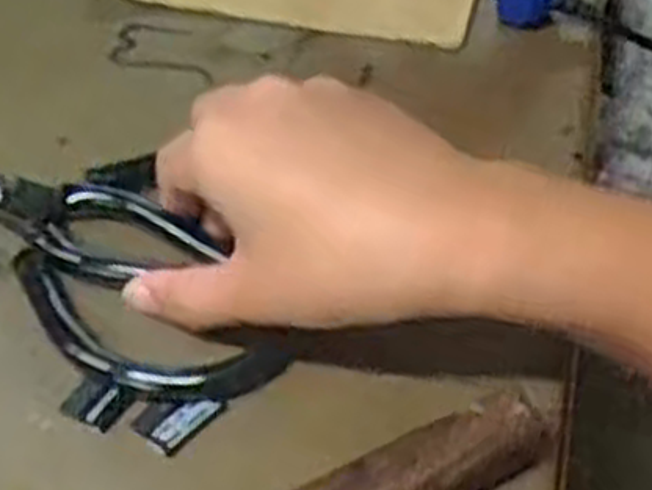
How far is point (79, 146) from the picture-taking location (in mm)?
451

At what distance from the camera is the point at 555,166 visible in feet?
1.457

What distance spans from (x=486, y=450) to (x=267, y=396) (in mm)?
76

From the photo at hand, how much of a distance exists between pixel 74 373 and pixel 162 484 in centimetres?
4.8

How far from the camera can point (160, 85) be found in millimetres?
474

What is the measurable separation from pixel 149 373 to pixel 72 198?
0.081 metres

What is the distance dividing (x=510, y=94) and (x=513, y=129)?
18 mm

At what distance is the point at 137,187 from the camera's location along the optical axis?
16.72 inches

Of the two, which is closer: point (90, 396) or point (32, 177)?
point (90, 396)

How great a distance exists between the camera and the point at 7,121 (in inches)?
18.36

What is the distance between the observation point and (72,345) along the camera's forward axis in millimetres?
392

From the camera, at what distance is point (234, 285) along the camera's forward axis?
348mm

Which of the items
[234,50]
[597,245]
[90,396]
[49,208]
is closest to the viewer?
[597,245]

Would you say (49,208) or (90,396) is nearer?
(90,396)

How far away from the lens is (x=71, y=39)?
0.498 m

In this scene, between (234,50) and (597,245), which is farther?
(234,50)

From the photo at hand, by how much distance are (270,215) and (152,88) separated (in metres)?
0.153

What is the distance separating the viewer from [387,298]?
0.329m

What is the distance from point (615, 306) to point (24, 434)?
183 millimetres

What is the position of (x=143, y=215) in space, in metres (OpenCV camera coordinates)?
(-0.062, -0.010, 0.418)

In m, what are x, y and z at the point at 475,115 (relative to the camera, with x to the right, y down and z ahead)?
(0.058, -0.050, 0.455)

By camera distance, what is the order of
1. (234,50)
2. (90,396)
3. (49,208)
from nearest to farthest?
(90,396) → (49,208) → (234,50)

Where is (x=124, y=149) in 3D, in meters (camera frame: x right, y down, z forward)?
(-0.073, -0.035, 0.448)
